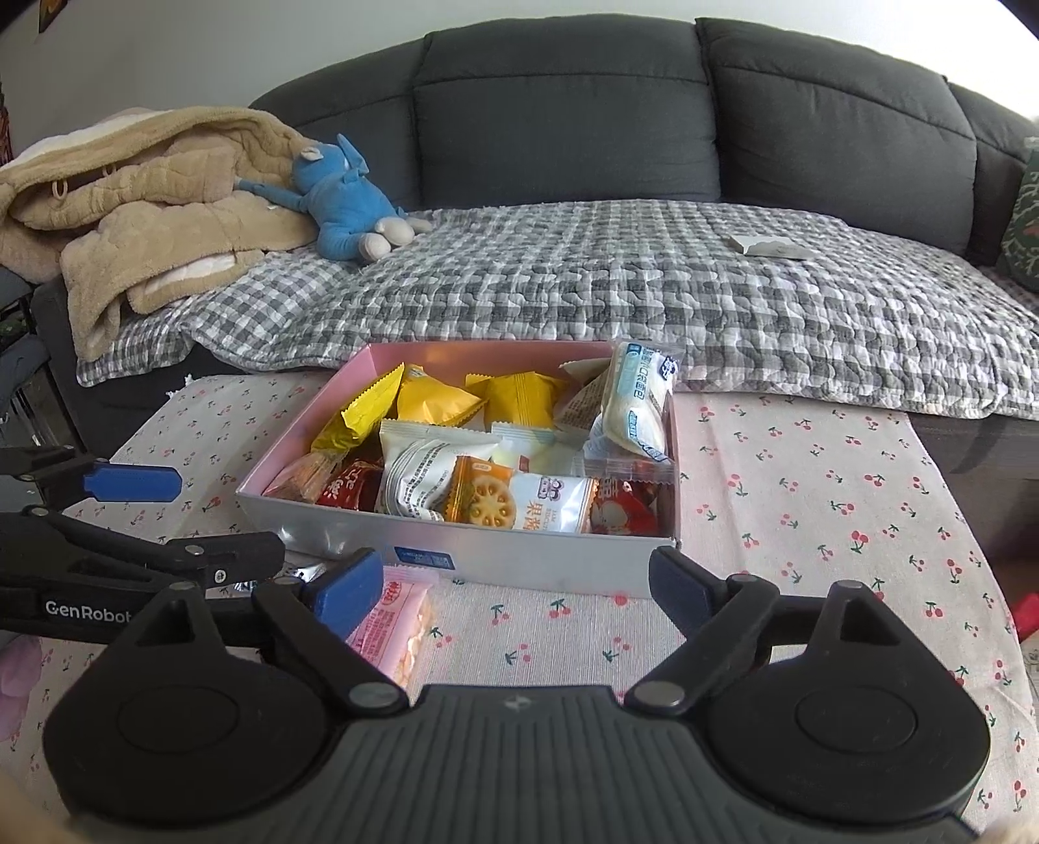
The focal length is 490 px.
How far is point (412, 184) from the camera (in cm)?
82.9
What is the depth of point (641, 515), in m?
0.24
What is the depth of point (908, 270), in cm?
40.8
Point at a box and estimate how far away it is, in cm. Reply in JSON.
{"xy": [589, 563], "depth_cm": 21.7}
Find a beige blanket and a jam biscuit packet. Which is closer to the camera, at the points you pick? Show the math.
Beige blanket: pixel (131, 206), depth ~ 58.2 cm
Jam biscuit packet: pixel (488, 493), depth ~ 23.7 cm
Comparison: 23.7 < 58.2
Closer: jam biscuit packet
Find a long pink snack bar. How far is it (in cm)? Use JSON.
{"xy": [391, 631], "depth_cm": 19.5}
